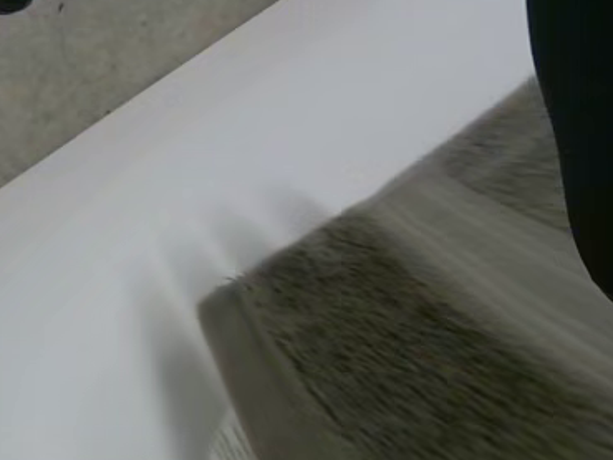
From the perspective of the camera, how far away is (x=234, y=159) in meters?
0.395

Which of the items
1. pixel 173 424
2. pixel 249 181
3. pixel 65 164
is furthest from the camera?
pixel 65 164

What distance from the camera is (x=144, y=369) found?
0.923ft

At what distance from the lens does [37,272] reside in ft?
1.327

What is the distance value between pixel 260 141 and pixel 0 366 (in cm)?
19.1

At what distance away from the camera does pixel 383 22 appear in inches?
17.95

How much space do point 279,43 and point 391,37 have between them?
0.399 ft

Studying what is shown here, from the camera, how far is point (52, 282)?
383 millimetres

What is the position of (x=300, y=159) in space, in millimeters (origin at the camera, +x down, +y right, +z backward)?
(-39, -3, -359)

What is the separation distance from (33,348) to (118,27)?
1.117 feet

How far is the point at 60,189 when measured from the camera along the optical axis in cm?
50.2

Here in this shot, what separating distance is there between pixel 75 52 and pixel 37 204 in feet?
0.501

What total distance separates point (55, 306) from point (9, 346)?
3.1 centimetres

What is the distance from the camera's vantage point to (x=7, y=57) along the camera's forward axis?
21.36 inches

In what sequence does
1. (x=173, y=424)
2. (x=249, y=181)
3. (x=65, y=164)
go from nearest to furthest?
(x=173, y=424), (x=249, y=181), (x=65, y=164)

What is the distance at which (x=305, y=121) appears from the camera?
0.391 m

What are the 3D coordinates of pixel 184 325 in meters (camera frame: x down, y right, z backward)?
(0.042, -0.055, -0.292)

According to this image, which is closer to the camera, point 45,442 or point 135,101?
point 45,442

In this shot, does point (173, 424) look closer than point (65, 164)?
Yes

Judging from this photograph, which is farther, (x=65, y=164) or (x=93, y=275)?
(x=65, y=164)

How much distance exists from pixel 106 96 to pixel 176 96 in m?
0.091

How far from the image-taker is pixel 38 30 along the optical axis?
0.545m

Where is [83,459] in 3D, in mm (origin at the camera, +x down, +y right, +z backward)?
(89, -87, -256)
